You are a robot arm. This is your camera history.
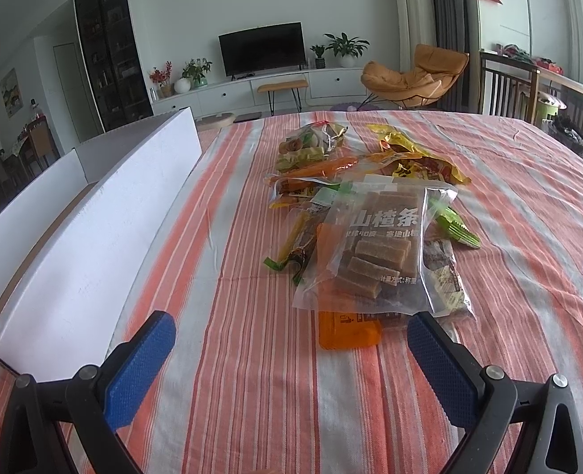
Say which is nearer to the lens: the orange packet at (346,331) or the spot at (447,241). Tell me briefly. The orange packet at (346,331) is closer.
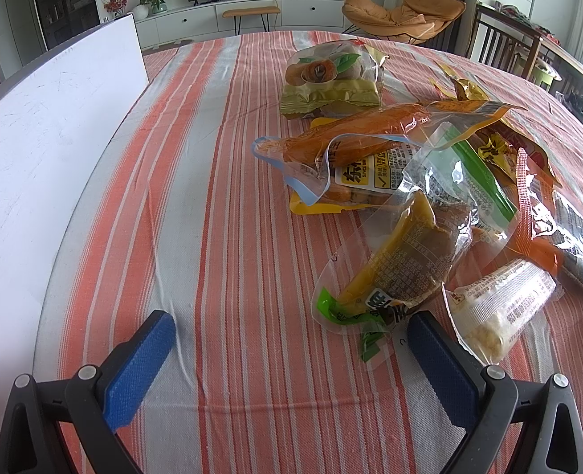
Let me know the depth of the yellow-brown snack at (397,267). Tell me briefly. 98mm.
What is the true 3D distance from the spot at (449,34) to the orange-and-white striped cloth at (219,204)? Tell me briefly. Close to 2655mm.
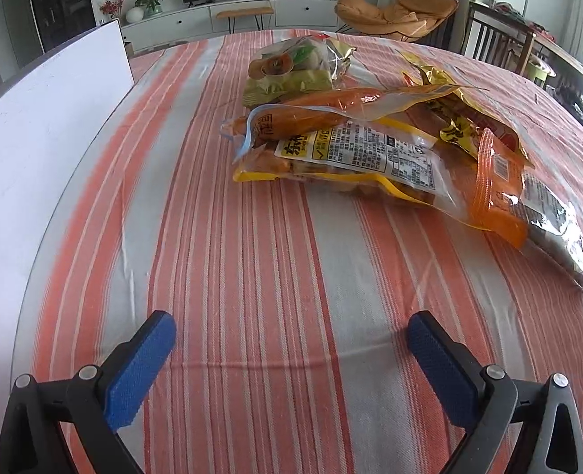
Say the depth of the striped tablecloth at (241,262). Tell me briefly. That's 130mm.
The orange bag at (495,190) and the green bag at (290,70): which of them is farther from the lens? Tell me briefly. The green bag is further away.
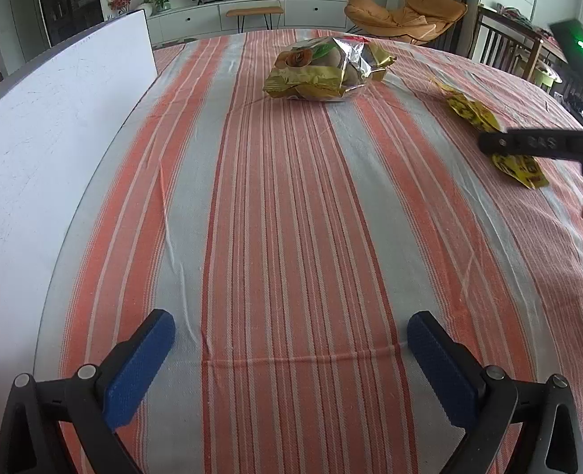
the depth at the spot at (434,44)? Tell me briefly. 1747mm or so.
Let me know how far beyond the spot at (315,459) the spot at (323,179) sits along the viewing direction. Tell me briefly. I'd say 85mm.
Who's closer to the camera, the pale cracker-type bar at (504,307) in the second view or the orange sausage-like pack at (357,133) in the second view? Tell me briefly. The pale cracker-type bar is closest.
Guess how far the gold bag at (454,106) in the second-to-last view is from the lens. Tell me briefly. 185mm from the camera.
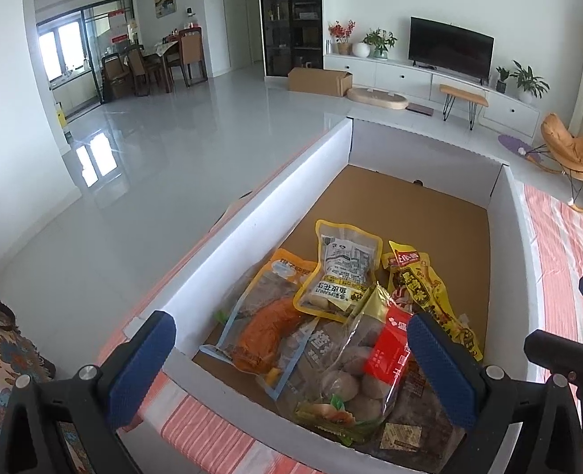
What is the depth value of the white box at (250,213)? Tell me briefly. 303mm from the camera.
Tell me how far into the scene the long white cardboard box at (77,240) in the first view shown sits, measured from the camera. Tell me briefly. I'd say 168mm.
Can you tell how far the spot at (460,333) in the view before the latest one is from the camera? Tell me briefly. 106mm from the camera.
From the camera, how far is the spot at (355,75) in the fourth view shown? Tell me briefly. About 195mm.
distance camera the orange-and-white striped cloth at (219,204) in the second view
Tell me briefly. Maybe 152mm.
